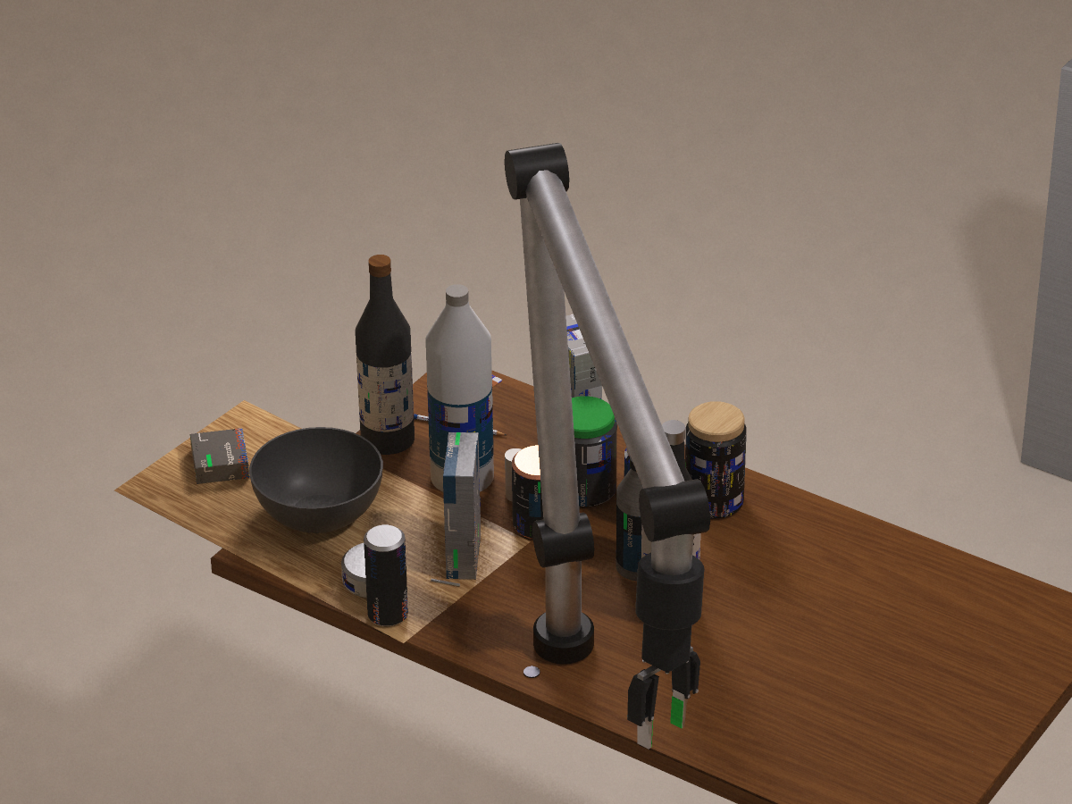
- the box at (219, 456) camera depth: 4.4 m
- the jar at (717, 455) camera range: 4.3 m
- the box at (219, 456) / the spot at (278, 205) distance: 2.2 m
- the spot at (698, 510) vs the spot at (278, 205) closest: The spot at (698, 510)
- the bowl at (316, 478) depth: 4.4 m
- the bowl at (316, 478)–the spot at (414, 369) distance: 1.7 m
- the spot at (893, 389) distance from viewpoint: 6.0 m
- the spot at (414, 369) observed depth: 6.1 m
